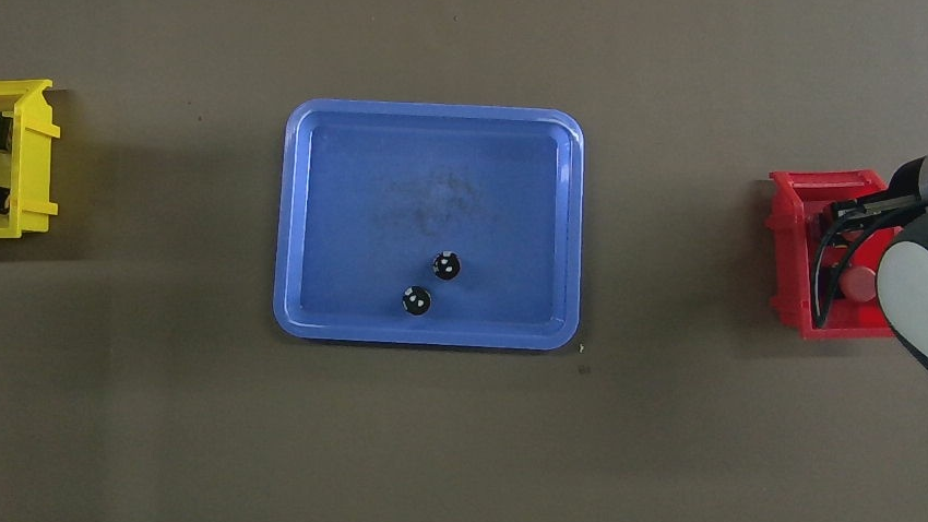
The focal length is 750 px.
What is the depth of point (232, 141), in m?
0.86
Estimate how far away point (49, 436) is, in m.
0.81
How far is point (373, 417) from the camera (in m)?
0.83
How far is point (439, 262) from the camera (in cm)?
81.2
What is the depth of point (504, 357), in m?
0.83
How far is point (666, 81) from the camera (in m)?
0.87
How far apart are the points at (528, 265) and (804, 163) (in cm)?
33.6
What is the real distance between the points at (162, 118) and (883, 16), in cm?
85.3
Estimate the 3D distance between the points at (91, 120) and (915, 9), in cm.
97.1
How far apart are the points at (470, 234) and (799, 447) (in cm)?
43.0
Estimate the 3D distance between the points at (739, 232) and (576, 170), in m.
0.20
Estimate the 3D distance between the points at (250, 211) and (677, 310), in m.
0.50
